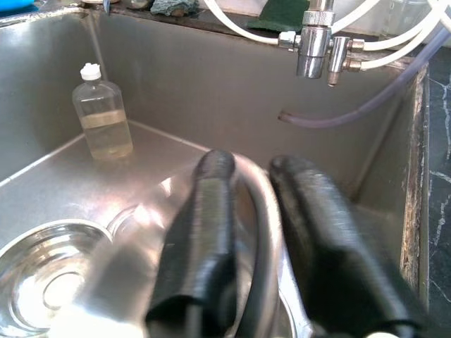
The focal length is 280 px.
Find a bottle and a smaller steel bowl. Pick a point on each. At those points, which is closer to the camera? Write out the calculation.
Bottle: at (97, 98), depth ≈ 44.4 cm
Smaller steel bowl: at (44, 264), depth ≈ 34.6 cm
Comparison: 34.6 < 44.4
Answer: smaller steel bowl
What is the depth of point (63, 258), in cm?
35.5
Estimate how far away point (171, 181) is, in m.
0.164
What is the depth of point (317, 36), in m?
0.222
